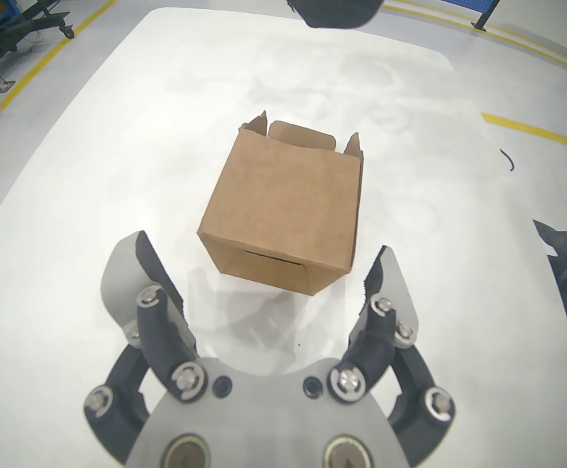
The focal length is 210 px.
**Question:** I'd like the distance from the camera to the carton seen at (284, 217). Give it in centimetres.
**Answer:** approximately 11.1 centimetres

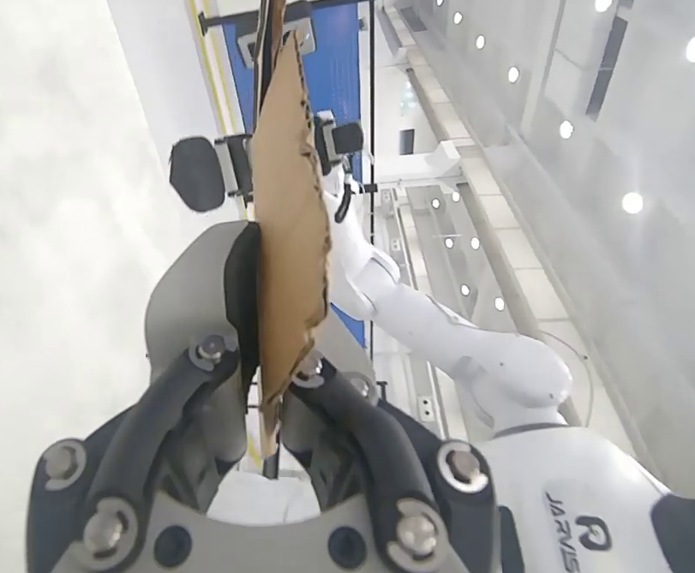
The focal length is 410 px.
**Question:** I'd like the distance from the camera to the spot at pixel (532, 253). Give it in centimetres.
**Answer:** approximately 566.8 centimetres

